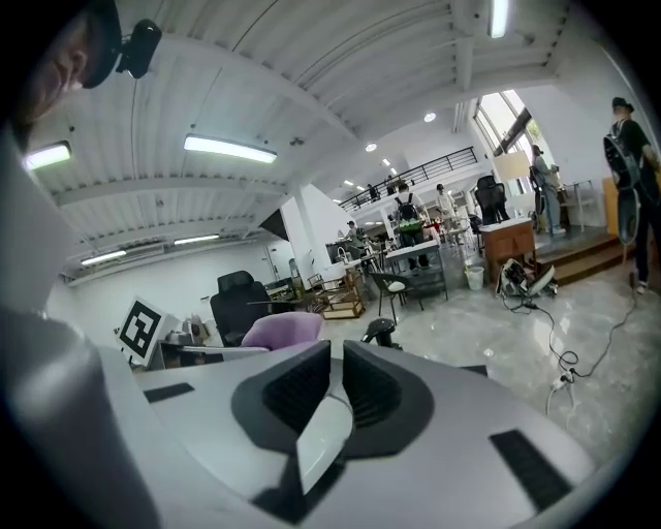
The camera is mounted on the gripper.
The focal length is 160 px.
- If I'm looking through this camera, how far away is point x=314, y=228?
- 318.0 centimetres.
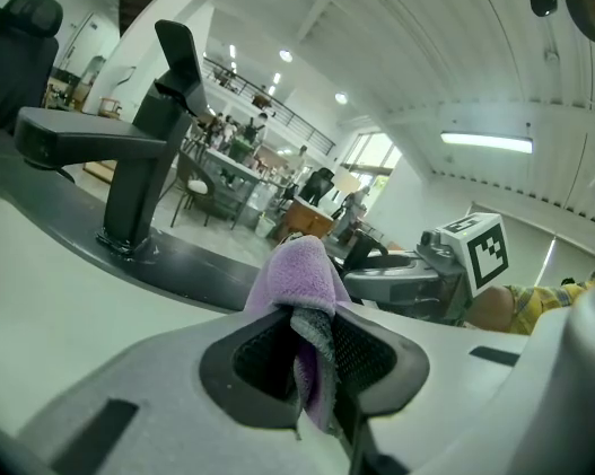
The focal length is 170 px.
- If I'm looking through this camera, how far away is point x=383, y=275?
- 15.3 centimetres.
